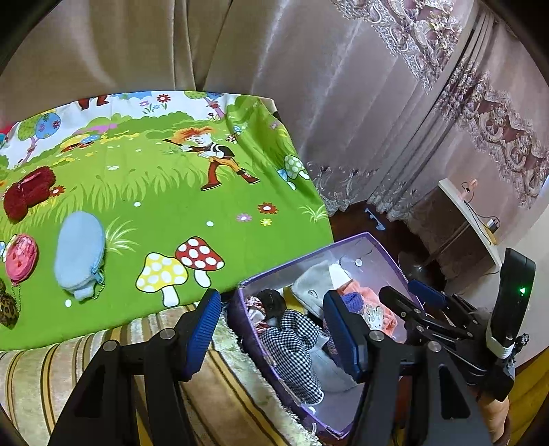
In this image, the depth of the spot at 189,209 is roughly 11.8 inches.
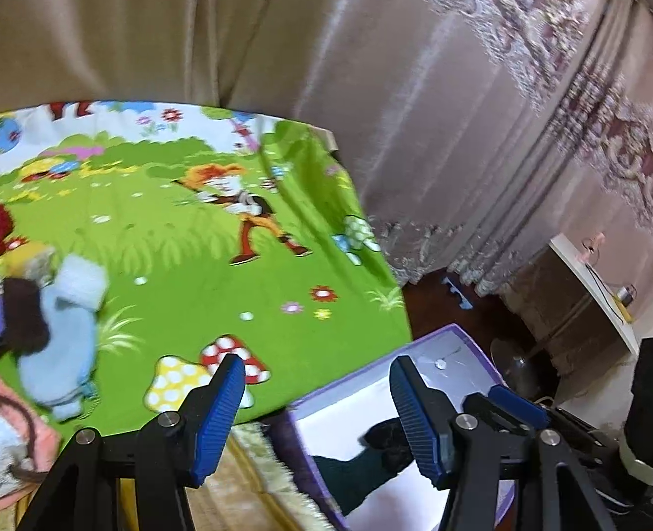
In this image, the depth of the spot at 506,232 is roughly 57.8 inches.
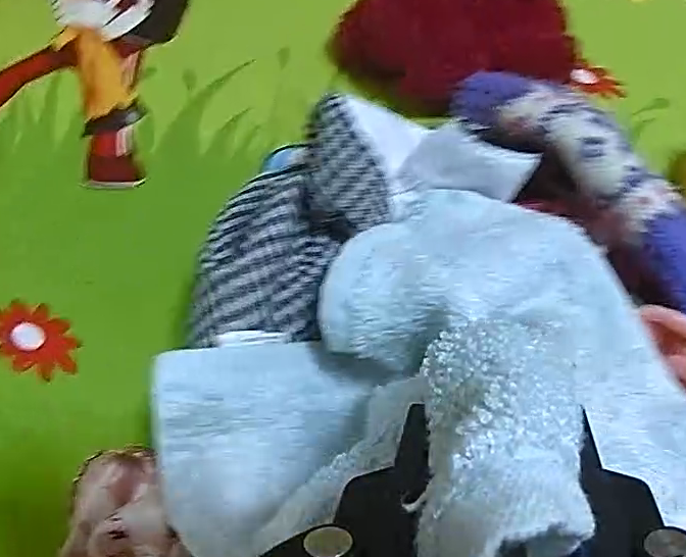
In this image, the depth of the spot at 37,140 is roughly 9.9 inches.
